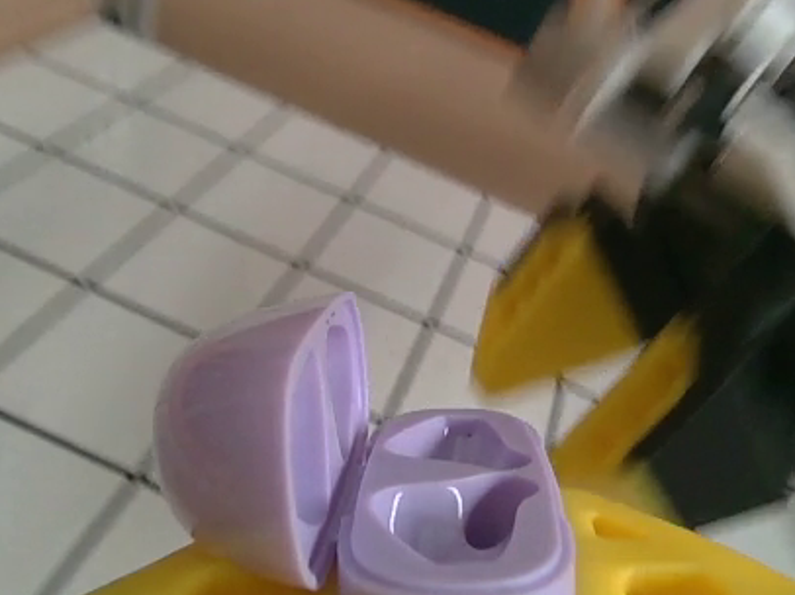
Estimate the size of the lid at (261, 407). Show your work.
Real size ≈ 2.5 cm
Edges: (261, 312), (261, 574)
Apparent size = 574 - 312 = 262 px
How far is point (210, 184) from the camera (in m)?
0.582
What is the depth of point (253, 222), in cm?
56.5
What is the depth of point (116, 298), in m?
0.468
